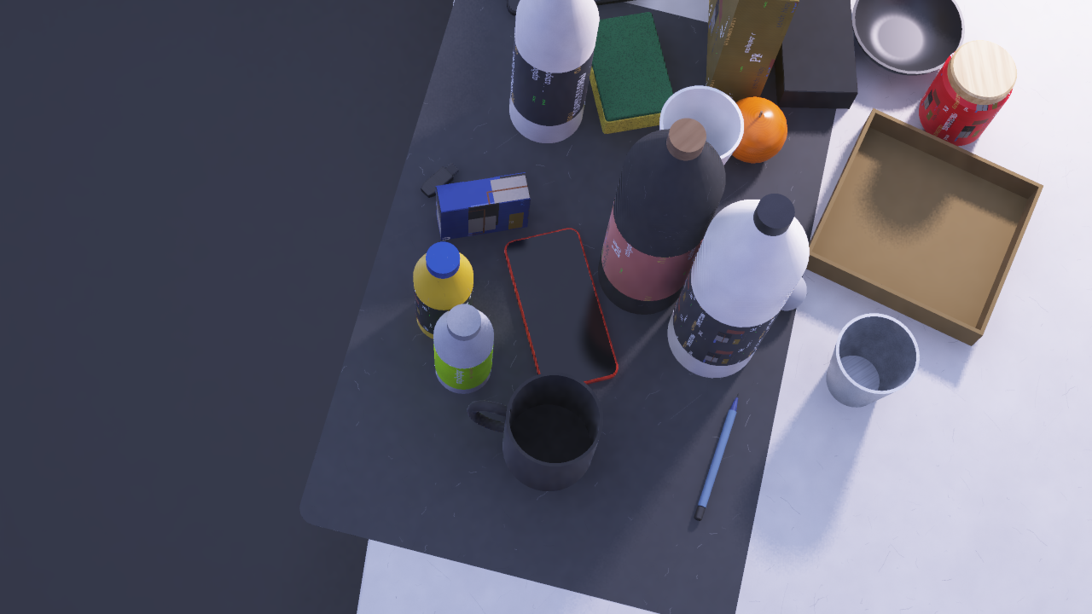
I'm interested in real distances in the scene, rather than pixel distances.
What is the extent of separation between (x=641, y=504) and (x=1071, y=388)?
1.455 feet

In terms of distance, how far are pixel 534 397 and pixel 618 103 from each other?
0.320 meters

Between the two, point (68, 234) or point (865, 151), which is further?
point (68, 234)

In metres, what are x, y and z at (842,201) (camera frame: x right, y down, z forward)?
(0.301, -0.107, 1.513)

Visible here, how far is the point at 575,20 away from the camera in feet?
4.336

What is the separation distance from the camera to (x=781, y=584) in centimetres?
138.4

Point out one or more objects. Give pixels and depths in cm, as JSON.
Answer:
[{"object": "pen", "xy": [716, 461], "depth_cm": 141.1}, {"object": "phone", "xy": [560, 306], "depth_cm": 145.3}]

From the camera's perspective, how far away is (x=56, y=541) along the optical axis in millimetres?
2024

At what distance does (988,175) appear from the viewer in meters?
1.520

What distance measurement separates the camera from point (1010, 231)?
59.55 inches

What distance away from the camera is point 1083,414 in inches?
57.31

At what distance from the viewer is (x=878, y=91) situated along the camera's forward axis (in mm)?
1561

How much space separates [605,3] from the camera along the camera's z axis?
1574 mm

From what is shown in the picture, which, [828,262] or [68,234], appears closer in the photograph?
[828,262]

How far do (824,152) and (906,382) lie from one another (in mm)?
288

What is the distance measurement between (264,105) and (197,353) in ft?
1.316

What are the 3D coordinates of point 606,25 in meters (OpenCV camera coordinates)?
(0.063, -0.289, 1.528)
